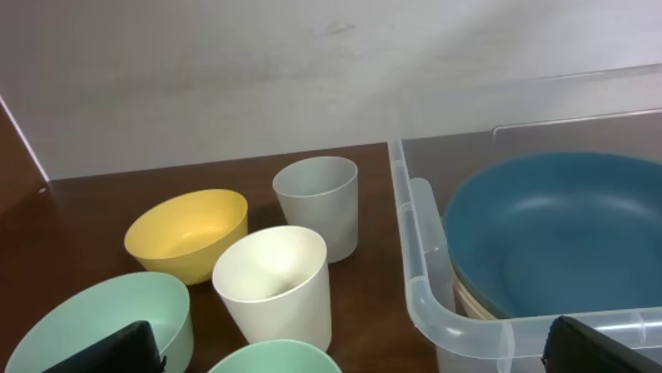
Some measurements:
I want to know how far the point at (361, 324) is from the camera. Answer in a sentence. The distance from the camera to the point at (361, 324) comes out to 31.5 centimeters.
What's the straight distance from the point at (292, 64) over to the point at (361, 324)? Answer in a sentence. Going straight from the point at (292, 64) to the point at (361, 324) covers 39.3 centimeters.
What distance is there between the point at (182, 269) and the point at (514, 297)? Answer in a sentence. The segment joining the point at (182, 269) and the point at (514, 297) has a length of 27.7 centimeters.
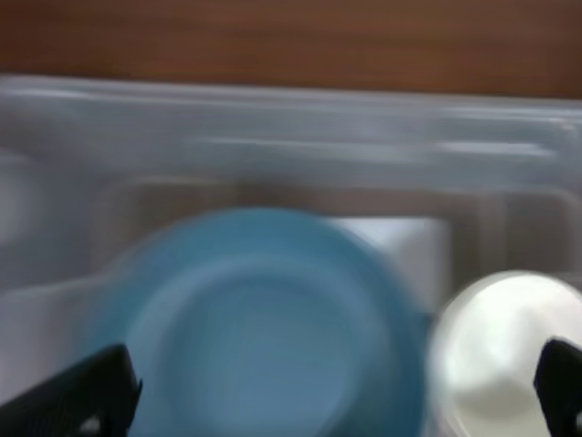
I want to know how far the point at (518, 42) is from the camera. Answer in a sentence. The distance from the camera to the point at (518, 42) comes out to 33.8 centimeters.
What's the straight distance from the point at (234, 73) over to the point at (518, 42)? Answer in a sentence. Going straight from the point at (234, 73) to the point at (518, 42) covers 23.9 centimeters.
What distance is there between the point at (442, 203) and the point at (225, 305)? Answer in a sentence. The segment joining the point at (442, 203) and the point at (225, 305) has a length of 17.7 centimeters.
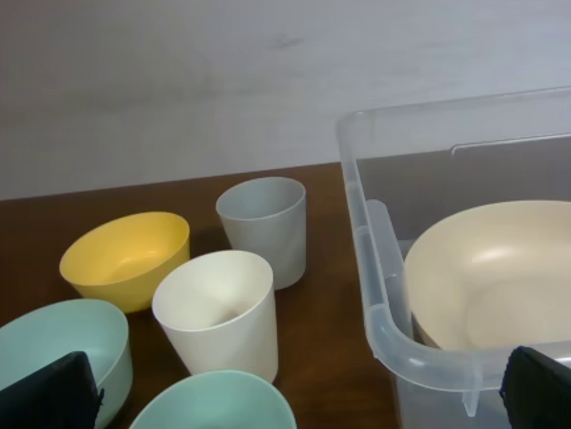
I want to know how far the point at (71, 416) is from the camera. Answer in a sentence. The distance from the camera to the point at (71, 416) comes out to 8.7 centimeters.
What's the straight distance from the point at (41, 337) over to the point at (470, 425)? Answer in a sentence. Going straight from the point at (41, 337) to the point at (470, 425) covers 31.2 centimeters.
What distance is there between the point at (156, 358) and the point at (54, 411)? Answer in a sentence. The segment joining the point at (156, 358) and the point at (54, 411) has a length of 27.4 centimeters.
